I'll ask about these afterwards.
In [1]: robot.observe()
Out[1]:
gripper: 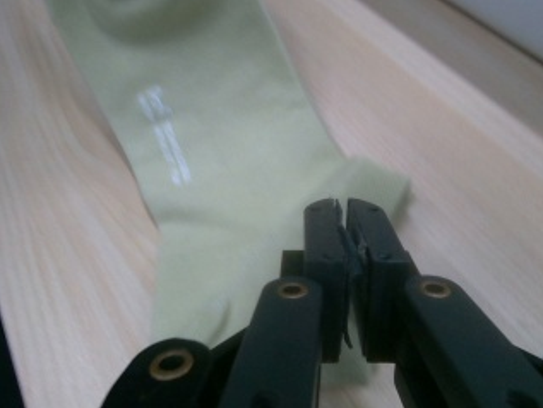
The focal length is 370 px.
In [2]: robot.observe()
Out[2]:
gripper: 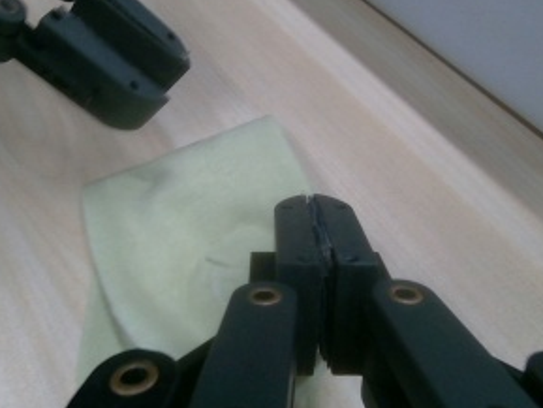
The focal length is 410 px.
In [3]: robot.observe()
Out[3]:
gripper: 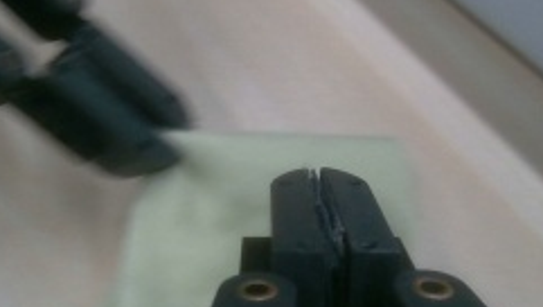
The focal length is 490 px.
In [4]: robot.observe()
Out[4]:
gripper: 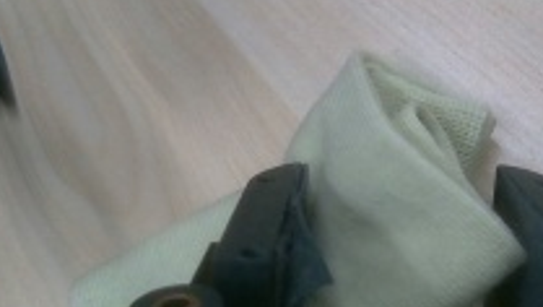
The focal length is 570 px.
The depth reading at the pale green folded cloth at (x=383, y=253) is 7.7cm.
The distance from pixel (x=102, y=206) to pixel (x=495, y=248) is 11.0cm.
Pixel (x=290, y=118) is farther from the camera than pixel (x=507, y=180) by 5.7cm.
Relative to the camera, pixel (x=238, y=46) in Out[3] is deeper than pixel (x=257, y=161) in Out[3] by 7.3cm.
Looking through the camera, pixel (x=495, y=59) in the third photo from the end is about 16.2cm away.
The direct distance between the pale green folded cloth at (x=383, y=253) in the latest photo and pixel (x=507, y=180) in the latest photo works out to 2.4cm.
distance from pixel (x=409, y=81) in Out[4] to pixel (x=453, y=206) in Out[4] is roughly 2.9cm
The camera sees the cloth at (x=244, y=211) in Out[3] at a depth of 12.6cm.
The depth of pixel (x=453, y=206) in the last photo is 7.6cm.
